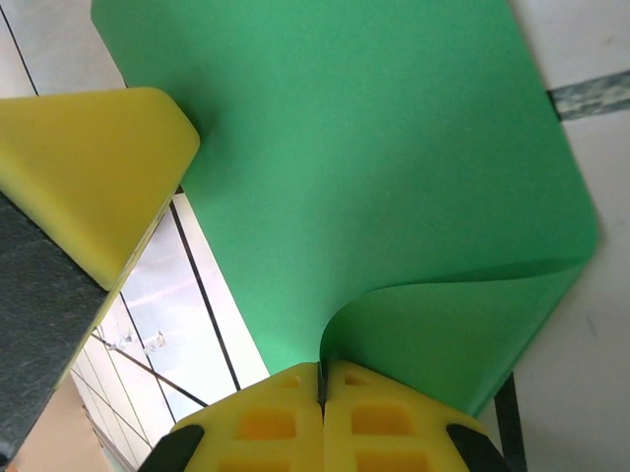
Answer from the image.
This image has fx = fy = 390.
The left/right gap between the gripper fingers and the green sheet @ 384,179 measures 0.4 in to the right.
